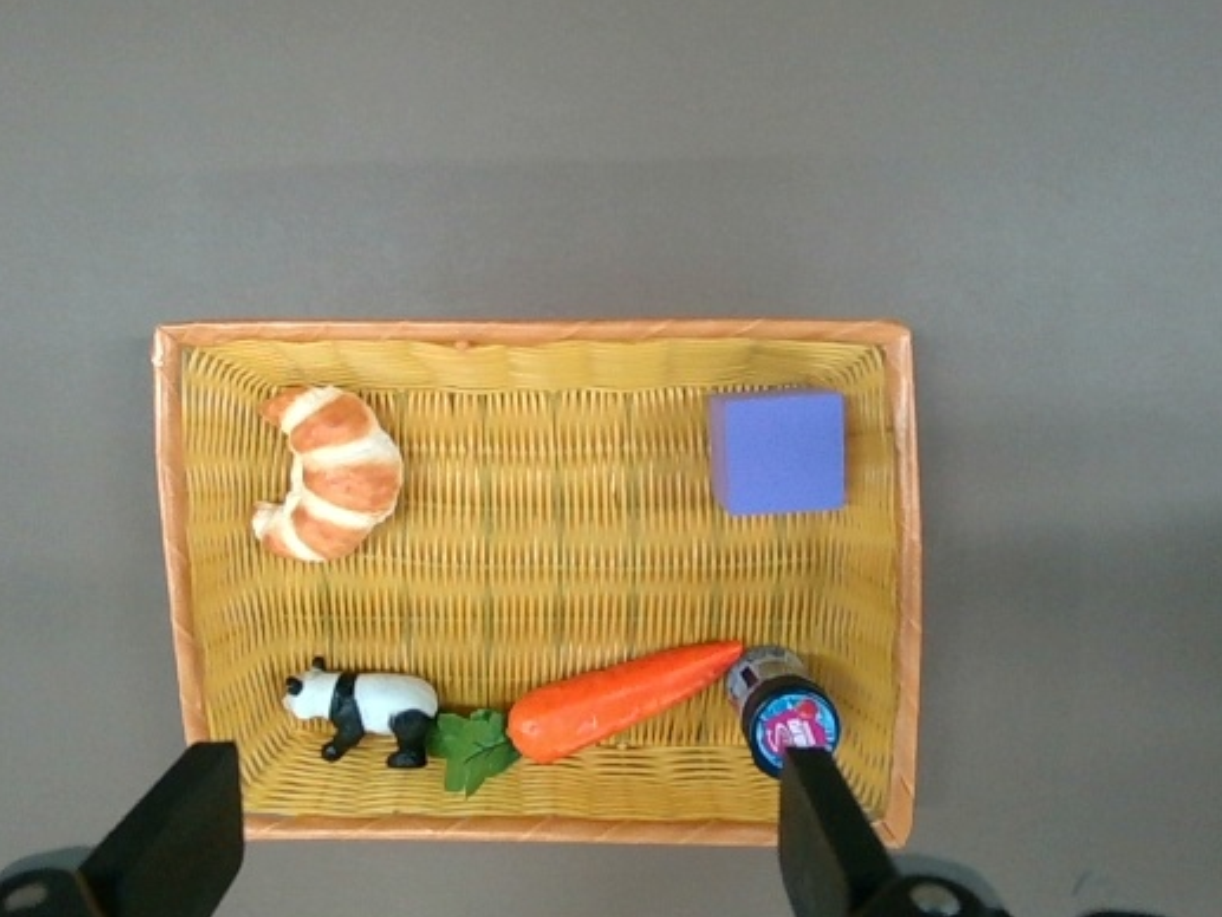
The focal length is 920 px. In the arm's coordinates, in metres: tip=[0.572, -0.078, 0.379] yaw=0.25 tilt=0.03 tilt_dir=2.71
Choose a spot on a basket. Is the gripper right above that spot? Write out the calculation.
Basket: at (556, 540)
Where the gripper would land: (564, 514)
Offset right in the picture ≈ -0.005 m
Offset up in the picture ≈ -0.015 m
Picture right, in the arm's axes = (cos(yaw), sin(yaw)) = (cos(0.25), sin(0.25)) = (0.969, 0.247)
Picture up, in the arm's axes = (-sin(yaw), cos(yaw)) = (-0.247, 0.969)
Move = offset right × picture right + offset up × picture up = -0.005 × (0.969, 0.247) + (-0.015) × (-0.247, 0.969) = (-0.001, -0.016) m
Goal = tip + move = (0.572, -0.078) + (-0.001, -0.016) = (0.571, -0.094) m
Distance to move = √((-0.001)² + (-0.016)²) = 0.016 m
Lined up (within 0.02 m)? 0.016 < 0.02, so yes
